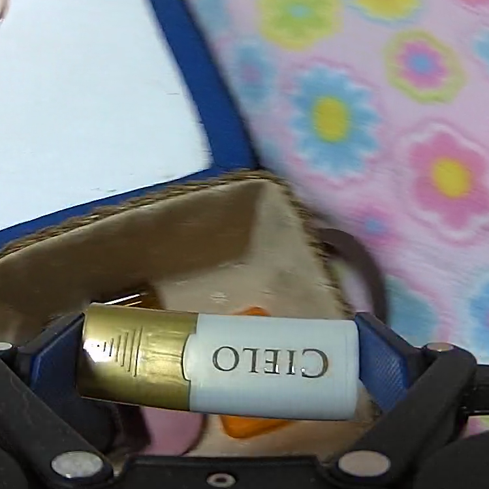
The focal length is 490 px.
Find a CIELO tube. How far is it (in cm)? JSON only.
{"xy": [260, 367], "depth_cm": 12.2}
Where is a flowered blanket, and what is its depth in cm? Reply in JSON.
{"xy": [481, 66], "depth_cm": 27.3}
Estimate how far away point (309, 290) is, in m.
0.296
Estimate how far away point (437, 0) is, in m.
0.300
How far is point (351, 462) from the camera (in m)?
0.060
